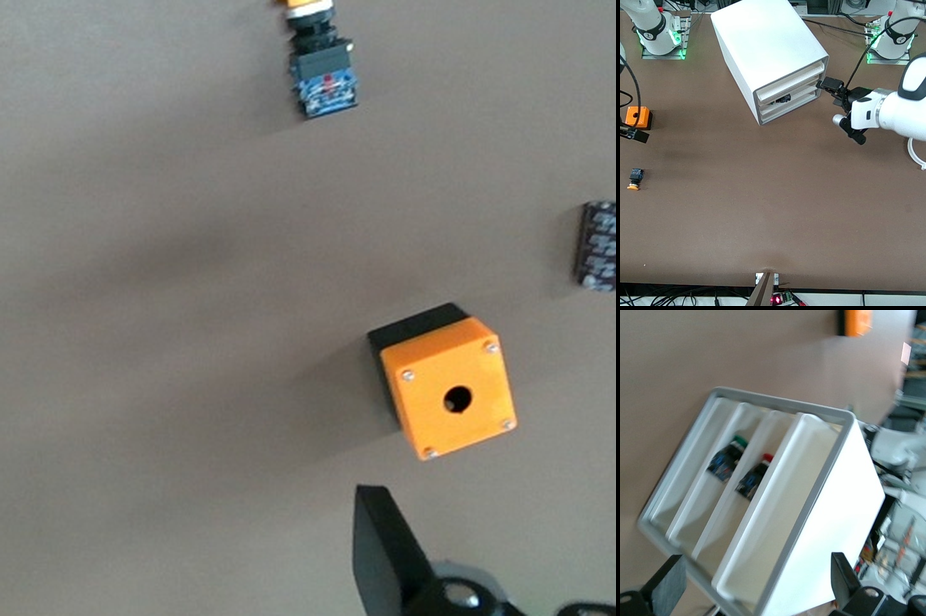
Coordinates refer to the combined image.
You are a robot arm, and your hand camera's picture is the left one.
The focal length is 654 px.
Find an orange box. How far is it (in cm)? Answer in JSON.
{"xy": [446, 389], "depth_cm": 44.2}
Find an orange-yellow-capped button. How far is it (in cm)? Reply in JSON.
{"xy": [317, 53], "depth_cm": 39.8}
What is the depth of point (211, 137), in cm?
43.4
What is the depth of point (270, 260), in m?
0.47
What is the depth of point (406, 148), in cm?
45.1
